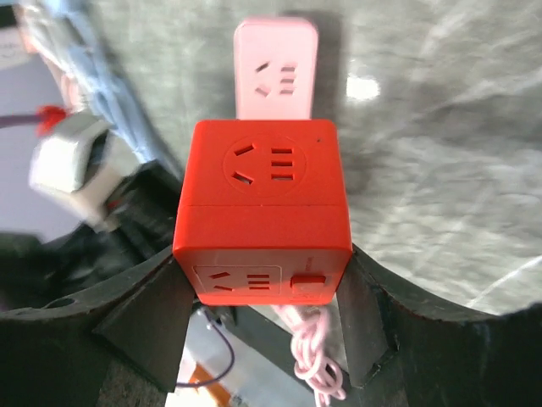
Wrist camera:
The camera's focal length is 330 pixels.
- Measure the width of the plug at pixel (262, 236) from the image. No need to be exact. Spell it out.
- six centimetres
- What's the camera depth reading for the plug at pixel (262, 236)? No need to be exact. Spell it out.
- eleven centimetres
